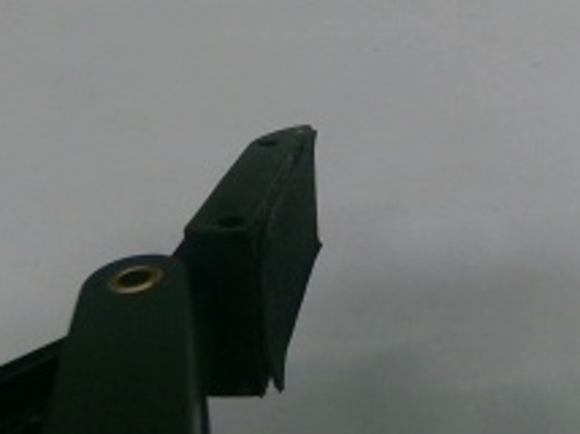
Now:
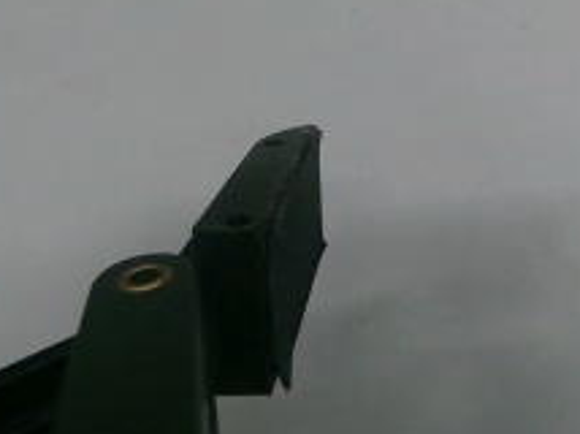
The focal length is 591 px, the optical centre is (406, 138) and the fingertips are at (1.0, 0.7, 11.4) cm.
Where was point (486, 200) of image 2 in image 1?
[498, 224]
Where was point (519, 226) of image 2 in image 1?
[529, 248]
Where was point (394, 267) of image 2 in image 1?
[409, 286]
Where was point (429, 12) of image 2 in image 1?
[444, 51]
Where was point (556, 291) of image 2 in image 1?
[566, 311]
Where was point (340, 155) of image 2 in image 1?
[356, 182]
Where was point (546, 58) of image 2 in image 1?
[556, 93]
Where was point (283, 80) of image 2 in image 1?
[303, 112]
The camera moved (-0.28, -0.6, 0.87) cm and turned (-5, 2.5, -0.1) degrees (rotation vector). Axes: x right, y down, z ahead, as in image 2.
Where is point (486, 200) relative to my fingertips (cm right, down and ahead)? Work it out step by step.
Same point in image 1: (498, 224)
Lens distortion: small
With the camera's turn undone = (498, 224) rotated by (5, -2.5, 0.1) degrees = (471, 172)
Shift in y = 172 - 200 = -28 px
Pixels from centre = 172 - 138 = 34 px
Depth = (focal length * move down - pixels from centre * move ahead) / shift = (591 * (-0.6) - 34 * 0.87) / (-28) = (-354.6 - 29.58) / (-28) = -384.18 / (-28) = 13.7 cm
Right of the camera = (x - centre x) * depth / focal length = (486 - 406) * 13.7 / 591 = 1.9 cm
Down from the camera = (y - centre y) * depth / focal length = (200 - 138) * 13.7 / 591 = 1.4 cm
From the fingertips = (right, down, depth) - fingertips = (1.9, 1.4, 13.7) - (1.0, 0.7, 11.4) = (0.9, 0.7, 2.3) cm
Between the fingers? no
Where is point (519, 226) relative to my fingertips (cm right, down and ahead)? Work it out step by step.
Same point in image 1: (529, 248)
Lens distortion: small
With the camera's turn undone = (529, 248) rotated by (5, -2.5, 0.1) degrees = (501, 195)
Shift in y = 195 - 226 = -31 px
Pixels from centre = 195 - 138 = 57 px
Depth = (focal length * move down - pixels from centre * move ahead) / shift = (591 * (-0.6) - 57 * 0.87) / (-31) = (-354.6 - 49.59) / (-31) = -404.19 / (-31) = 13.0 cm
Right of the camera = (x - centre x) * depth / focal length = (519 - 406) * 13.0 / 591 = 2.5 cm
Down from the camera = (y - centre y) * depth / focal length = (226 - 138) * 13.0 / 591 = 1.9 cm
From the fingertips = (right, down, depth) - fingertips = (2.5, 1.9, 13.0) - (1.0, 0.7, 11.4) = (1.5, 1.2, 1.6) cm
Between the fingers? maybe
